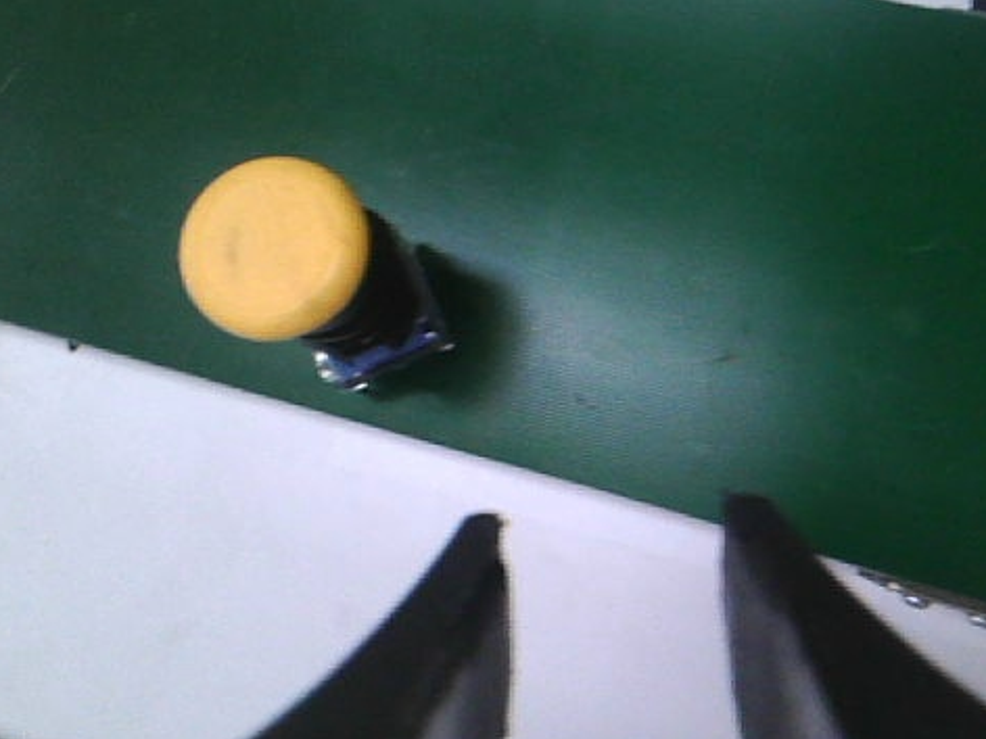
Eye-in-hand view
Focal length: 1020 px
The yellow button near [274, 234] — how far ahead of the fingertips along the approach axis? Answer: around 9.6cm
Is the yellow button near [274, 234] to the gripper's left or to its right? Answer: left
